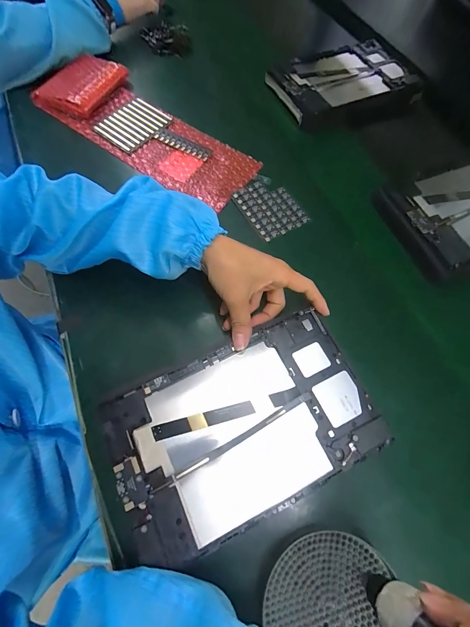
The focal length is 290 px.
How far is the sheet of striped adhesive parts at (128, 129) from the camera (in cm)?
46.6
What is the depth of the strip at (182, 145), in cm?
44.9
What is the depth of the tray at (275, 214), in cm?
40.5
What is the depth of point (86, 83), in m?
0.47
